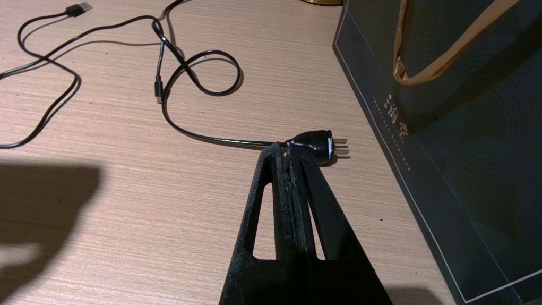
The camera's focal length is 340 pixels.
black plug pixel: (318, 144)
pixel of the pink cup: no pink cup in this image
